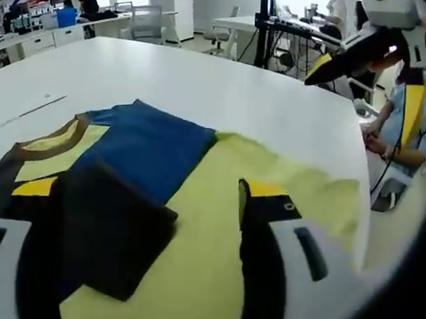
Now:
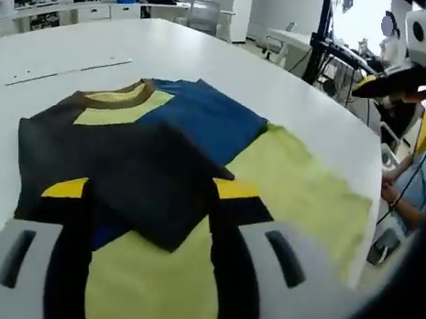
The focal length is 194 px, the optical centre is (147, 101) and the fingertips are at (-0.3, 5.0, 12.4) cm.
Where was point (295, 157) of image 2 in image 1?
[257, 162]
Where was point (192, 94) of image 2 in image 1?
[129, 120]
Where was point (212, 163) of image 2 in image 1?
[152, 200]
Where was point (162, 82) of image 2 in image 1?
[97, 113]
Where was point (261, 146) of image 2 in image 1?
[214, 160]
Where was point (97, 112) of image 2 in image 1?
[34, 165]
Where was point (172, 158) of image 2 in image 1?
[110, 203]
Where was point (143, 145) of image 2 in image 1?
[76, 196]
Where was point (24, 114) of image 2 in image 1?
out of view
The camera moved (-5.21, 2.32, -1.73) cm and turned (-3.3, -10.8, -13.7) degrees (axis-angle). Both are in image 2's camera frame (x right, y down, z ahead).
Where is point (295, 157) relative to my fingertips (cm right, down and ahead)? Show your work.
In image 1: (257, 162)
Lens distortion: noticeable, but triangulation still works here
With the camera's turn undone = (257, 162) rotated by (3.3, 10.8, 13.7) degrees = (289, 188)
Shift in y = 188 - 157 = 31 px
Pixels from centre = 188 - 101 = 87 px
Depth = (focal length * move down - pixels from centre * move ahead) / shift = (194 * 2.32 - 87 * (-1.73)) / 31 = (450.08 - (-150.51)) / 31 = 600.59 / 31 = 19.4 cm
Right of the camera ~ 19.6 cm
Down from the camera ~ 7.5 cm
Offset = (right, down, depth) - fingertips = (19.6, 7.5, 19.4) - (-0.3, 5.0, 12.4) = (19.9, 2.5, 7.0) cm
Between the fingers? no
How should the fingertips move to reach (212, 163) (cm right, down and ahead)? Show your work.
In image 1: (152, 200)
Lens distortion: too large to triangulate
Depth ~ 18.9 cm
Right of the camera ~ 6.8 cm
Down from the camera ~ 6.5 cm
Offset = (right, down, depth) - fingertips = (6.8, 6.5, 18.9) - (-0.3, 5.0, 12.4) = (7.1, 1.5, 6.5) cm
Between the fingers? no
